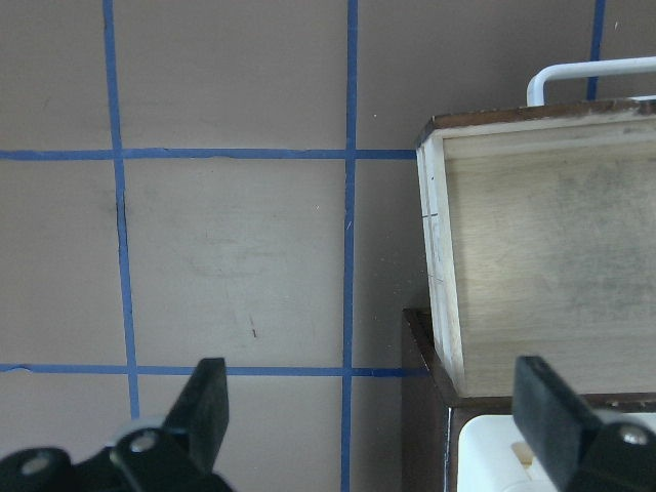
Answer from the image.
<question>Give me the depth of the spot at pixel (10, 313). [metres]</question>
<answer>0.523</answer>
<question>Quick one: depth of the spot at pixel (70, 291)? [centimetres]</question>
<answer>51.8</answer>
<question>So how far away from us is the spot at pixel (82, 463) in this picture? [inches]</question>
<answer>4.0</answer>
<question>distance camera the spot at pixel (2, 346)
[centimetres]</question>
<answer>53.0</answer>
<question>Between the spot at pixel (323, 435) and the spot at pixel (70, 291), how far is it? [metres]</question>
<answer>0.320</answer>
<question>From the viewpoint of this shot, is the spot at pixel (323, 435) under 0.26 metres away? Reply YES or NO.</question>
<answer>NO.</answer>
